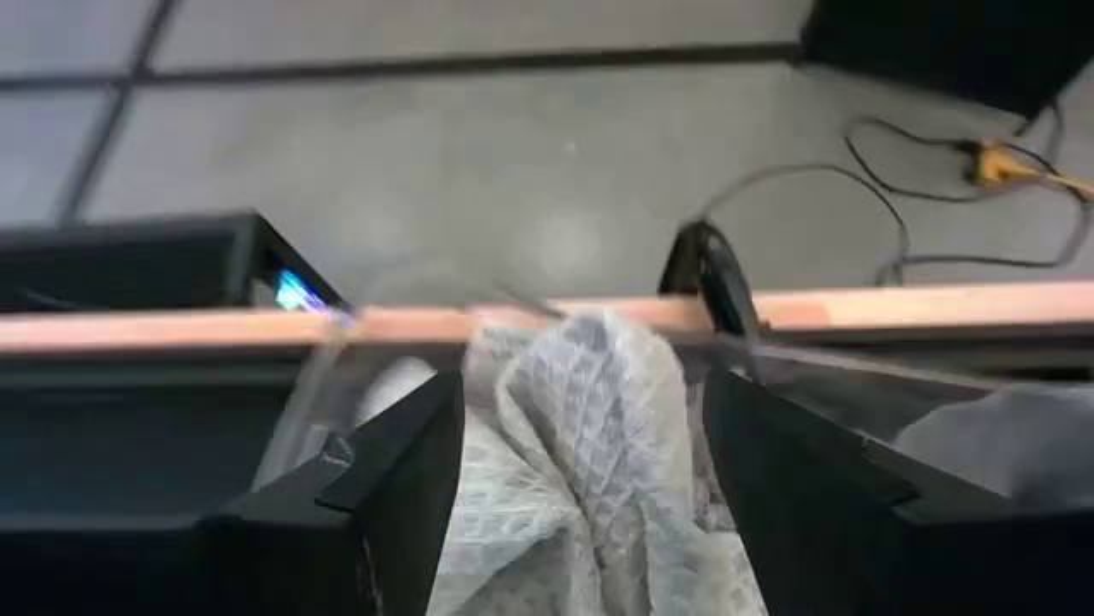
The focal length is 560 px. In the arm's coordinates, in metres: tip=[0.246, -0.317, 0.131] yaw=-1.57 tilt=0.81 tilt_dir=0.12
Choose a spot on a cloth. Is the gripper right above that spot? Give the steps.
Cloth: at (590, 531)
Spot straight below the gripper: (605, 448)
Error right in the image: about -0.005 m
Error up in the image: about -0.020 m
Image right, in the arm's axes = (cos(yaw), sin(yaw)) = (cos(-1.57), sin(-1.57)) = (0.001, -1.000)
Image up, in the arm's axes = (-sin(yaw), cos(yaw)) = (1.000, 0.001)
Move = error right * image right + error up * image up = -0.005 * (0.001, -1.000) + (-0.020) * (1.000, 0.001) = (-0.020, 0.005) m
New position = tip + move = (0.246, -0.317) + (-0.020, 0.005) = (0.226, -0.312) m
Distance to move = sqrt((-0.020)^2 + 0.005^2) = 0.021 m
Lined up (within 0.02 m)? 0.021 >= 0.02, so no
